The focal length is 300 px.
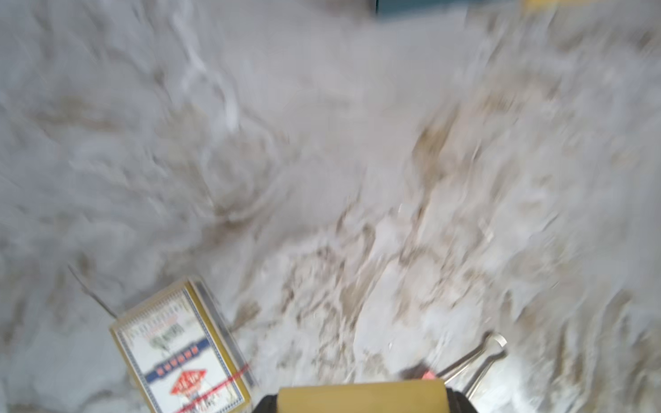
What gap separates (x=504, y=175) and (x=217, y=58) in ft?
0.745

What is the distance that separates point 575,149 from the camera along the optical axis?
0.214 metres

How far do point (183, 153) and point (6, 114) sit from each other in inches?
4.95

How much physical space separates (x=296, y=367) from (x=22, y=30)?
0.986 ft

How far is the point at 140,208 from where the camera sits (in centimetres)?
22.9

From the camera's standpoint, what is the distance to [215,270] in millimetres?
218

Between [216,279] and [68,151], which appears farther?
[68,151]

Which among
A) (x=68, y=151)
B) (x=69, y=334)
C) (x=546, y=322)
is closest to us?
(x=546, y=322)

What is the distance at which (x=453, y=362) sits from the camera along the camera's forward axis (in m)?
0.196

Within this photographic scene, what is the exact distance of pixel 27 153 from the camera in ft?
0.792

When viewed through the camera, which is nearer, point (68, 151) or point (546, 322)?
point (546, 322)

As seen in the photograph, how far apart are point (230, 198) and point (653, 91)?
33.0cm

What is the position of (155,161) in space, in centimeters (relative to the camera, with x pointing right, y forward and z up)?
(-12.3, 23.4, 2.8)

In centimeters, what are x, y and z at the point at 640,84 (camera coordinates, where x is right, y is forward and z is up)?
(24.0, 21.8, 8.9)

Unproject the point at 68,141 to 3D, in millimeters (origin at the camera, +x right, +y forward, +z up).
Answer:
(-183, 241, 41)

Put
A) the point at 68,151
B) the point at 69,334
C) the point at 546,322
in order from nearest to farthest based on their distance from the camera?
the point at 546,322
the point at 69,334
the point at 68,151

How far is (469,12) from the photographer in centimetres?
23.6

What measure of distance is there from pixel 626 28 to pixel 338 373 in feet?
1.082

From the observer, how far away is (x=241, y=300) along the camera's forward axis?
214mm

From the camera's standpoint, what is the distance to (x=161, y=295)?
0.658 feet

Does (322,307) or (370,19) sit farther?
(370,19)

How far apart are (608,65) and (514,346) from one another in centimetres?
21.4

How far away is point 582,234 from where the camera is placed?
0.667ft
